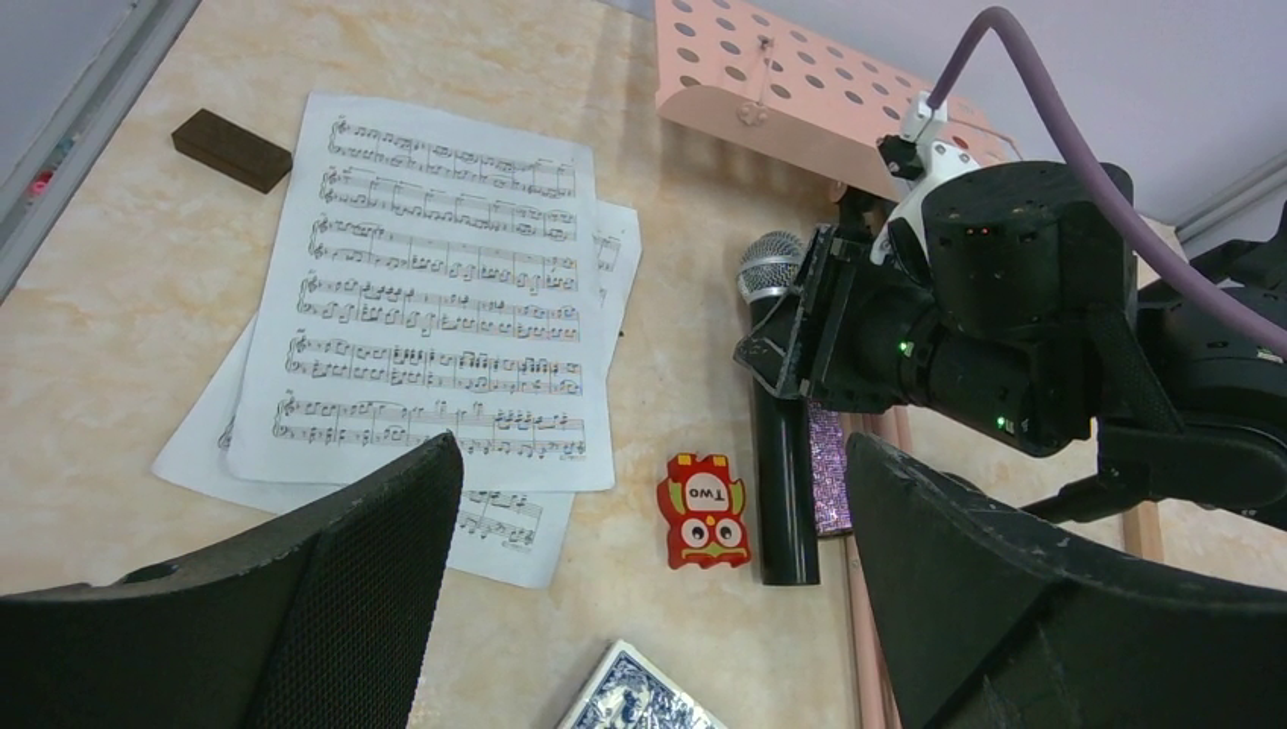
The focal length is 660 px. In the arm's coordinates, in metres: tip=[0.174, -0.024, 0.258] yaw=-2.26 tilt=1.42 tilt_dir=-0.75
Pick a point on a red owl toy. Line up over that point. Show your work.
Red owl toy: at (698, 492)
Spot straight below the gripper: (486, 625)
Offset right in the image: about 0.117 m
Offset up in the image: about 0.082 m
Image right, in the arm's axes = (cos(yaw), sin(yaw)) = (cos(-2.26), sin(-2.26)) = (-0.636, -0.772)
Image up, in the arm's axes = (-sin(yaw), cos(yaw)) = (0.772, -0.636)
Move = offset right * image right + offset up * image up = 0.117 * (-0.636, -0.772) + 0.082 * (0.772, -0.636) = (-0.011, -0.142) m
Goal = tip + move = (0.174, -0.024) + (-0.011, -0.142) = (0.163, -0.166) m
Distance to move = sqrt((-0.011)^2 + (-0.142)^2) = 0.142 m
Already lined up (within 0.02 m)? 0.142 >= 0.02, so no
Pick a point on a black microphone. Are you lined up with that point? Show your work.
Black microphone: at (774, 254)
Spot straight below the gripper: (486, 625)
Offset right in the image: about 0.177 m
Offset up in the image: about 0.273 m
Image right, in the arm's axes = (cos(yaw), sin(yaw)) = (cos(-2.26), sin(-2.26)) = (-0.636, -0.772)
Image up, in the arm's axes = (-sin(yaw), cos(yaw)) = (0.772, -0.636)
Move = offset right * image right + offset up * image up = 0.177 * (-0.636, -0.772) + 0.273 * (0.772, -0.636) = (0.098, -0.310) m
Goal = tip + move = (0.174, -0.024) + (0.098, -0.310) = (0.272, -0.334) m
Distance to move = sqrt(0.098^2 + (-0.310)^2) = 0.325 m
Lined up (within 0.02 m)? 0.325 >= 0.02, so no
